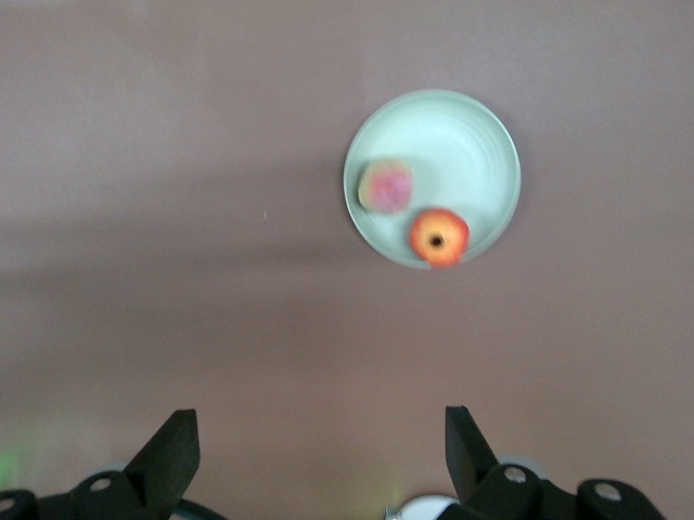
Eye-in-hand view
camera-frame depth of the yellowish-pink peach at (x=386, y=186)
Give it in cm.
Close to 54.6cm.

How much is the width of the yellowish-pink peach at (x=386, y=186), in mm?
Just about 71mm.

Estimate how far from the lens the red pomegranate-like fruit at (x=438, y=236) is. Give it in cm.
I'd say 55.2cm.

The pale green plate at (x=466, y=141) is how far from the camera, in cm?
Its depth is about 54.5cm.

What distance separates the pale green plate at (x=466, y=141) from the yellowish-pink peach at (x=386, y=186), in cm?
They're about 12.0cm apart.

